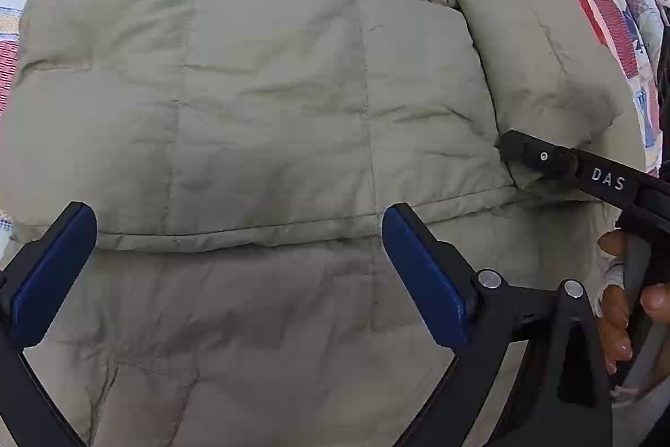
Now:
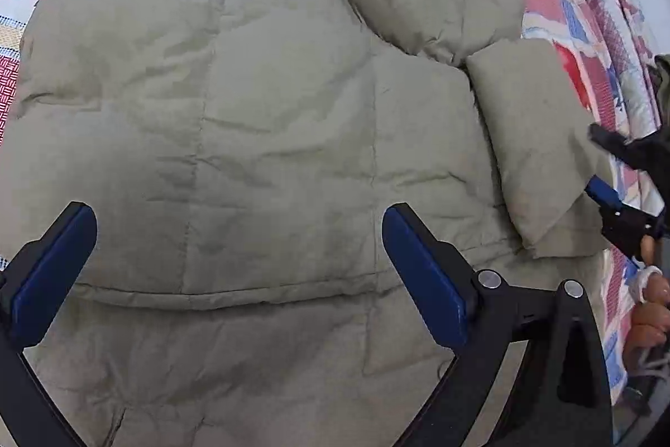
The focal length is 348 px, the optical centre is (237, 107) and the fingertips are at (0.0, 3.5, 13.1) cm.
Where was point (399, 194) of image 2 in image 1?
[395, 132]
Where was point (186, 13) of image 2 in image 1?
out of view
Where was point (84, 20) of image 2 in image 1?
out of view
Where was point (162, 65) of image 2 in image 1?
[144, 23]
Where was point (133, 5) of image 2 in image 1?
out of view
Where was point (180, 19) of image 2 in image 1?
out of view
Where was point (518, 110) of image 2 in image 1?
[520, 45]
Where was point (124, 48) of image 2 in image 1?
[109, 13]
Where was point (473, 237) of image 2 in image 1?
[483, 179]
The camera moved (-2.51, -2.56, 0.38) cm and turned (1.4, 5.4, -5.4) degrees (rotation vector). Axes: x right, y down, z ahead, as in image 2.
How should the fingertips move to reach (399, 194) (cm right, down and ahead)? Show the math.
Same point in image 1: (395, 132)
Lens distortion: too large to triangulate
Estimated depth ≈ 17.7 cm
Right of the camera ≈ 9.1 cm
Down from the camera ≈ 4.9 cm
Offset = (right, down, depth) - fingertips = (9.1, 4.9, 17.7) - (0.0, 3.5, 13.1) = (9.1, 1.4, 4.6) cm
Between the fingers? no
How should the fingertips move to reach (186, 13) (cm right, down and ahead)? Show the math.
Same point in image 1: out of view, so can't triangulate
Estimated depth ≈ 18.8 cm
Right of the camera ≈ -2.9 cm
Down from the camera ≈ -5.3 cm
Offset = (right, down, depth) - fingertips = (-2.9, -5.3, 18.8) - (0.0, 3.5, 13.1) = (-2.9, -8.8, 5.7) cm
Between the fingers? no
